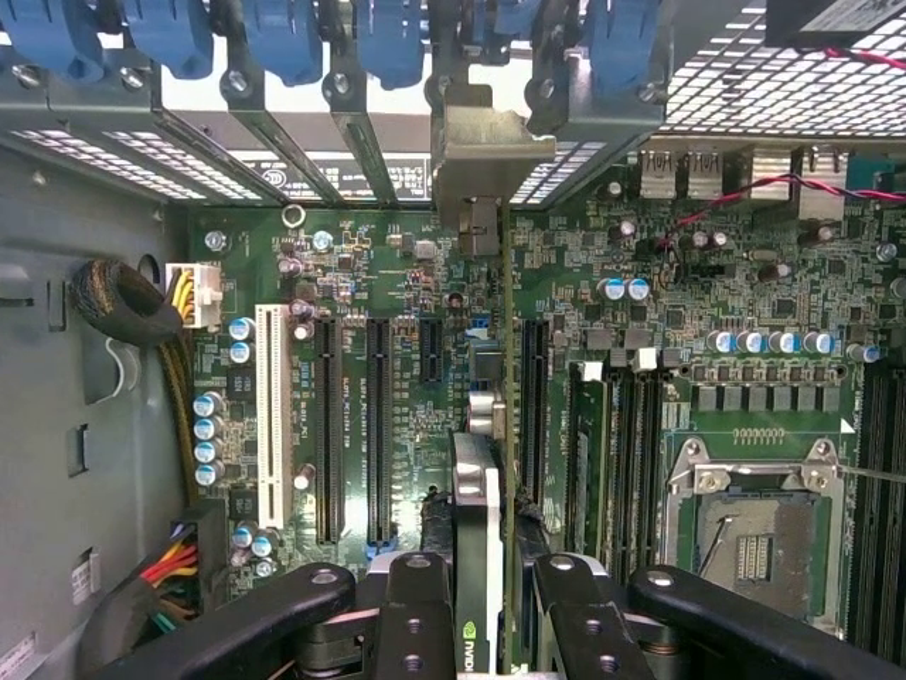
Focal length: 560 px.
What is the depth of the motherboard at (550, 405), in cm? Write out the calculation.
True span ≈ 27.4 cm
Endpoints: (197, 391), (861, 419)
Span in pixels = √((861 − 197)² + (419 − 391)²) = 665 px
Distance = focal length × true span / span in pixels = 560 × 27.4 / 665 = 23.1 cm
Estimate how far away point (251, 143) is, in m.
0.137
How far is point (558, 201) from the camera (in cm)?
20.4
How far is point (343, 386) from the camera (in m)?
0.223
